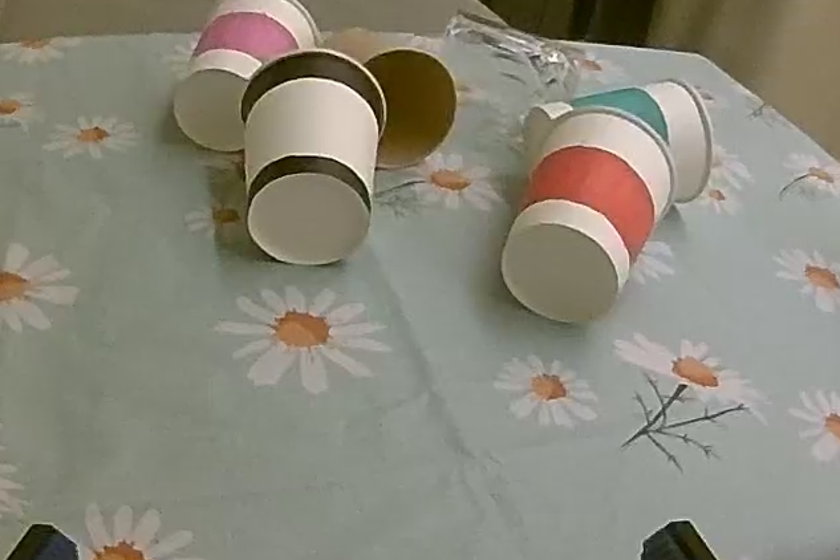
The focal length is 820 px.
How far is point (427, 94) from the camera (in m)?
0.432
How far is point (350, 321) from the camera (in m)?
0.341
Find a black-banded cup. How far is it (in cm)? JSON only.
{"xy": [312, 175], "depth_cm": 33.4}
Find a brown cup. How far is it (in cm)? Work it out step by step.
Position in the image: (412, 105)
Endpoints: (377, 32), (430, 153)
Apparent span = √((430 - 377)² + (153 - 32)²) = 132 px
Actual span ≈ 7.4 cm
Depth = focal length × actual span / apparent span = 820 × 7.4 / 132 = 46.0 cm
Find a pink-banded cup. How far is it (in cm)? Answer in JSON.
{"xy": [239, 65], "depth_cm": 41.1}
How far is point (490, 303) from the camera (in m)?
0.362
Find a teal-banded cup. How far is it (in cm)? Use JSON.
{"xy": [668, 122], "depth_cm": 41.0}
